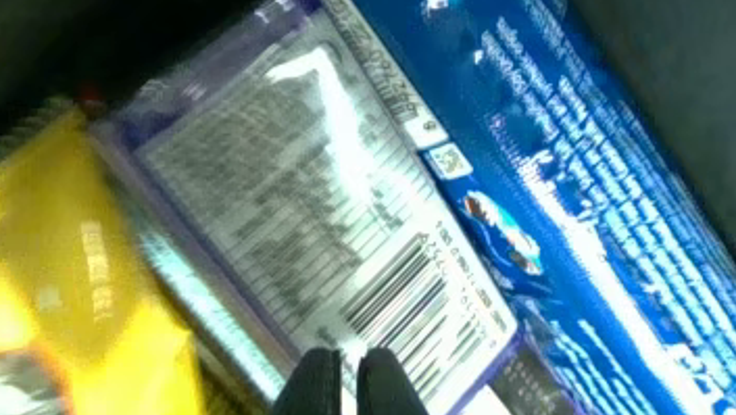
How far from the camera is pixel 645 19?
0.353 feet

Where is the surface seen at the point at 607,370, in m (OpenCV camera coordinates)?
(0.046, 0.031, 0.135)

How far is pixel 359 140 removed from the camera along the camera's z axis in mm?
105

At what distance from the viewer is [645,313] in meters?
0.127

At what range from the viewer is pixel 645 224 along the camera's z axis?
122mm

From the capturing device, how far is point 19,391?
11.0 centimetres

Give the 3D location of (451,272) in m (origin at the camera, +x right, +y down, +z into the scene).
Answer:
(0.014, 0.011, 0.116)

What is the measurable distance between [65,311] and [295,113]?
4.7 cm

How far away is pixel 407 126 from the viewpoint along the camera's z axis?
0.113 m

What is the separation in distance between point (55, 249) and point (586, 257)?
0.089 m

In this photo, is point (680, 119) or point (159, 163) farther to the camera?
point (680, 119)

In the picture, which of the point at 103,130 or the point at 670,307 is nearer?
the point at 103,130

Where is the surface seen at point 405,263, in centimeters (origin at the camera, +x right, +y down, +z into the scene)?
(0.6, 0.9, 11.0)

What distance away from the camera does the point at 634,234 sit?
0.122m

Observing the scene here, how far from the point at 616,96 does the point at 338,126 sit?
51 millimetres

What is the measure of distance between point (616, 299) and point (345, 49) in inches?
2.63

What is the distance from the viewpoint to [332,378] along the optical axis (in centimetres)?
8.4

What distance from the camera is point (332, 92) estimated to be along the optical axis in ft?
0.336

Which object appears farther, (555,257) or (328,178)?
(555,257)

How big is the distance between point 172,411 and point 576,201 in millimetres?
77

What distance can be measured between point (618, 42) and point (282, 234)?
0.232 ft
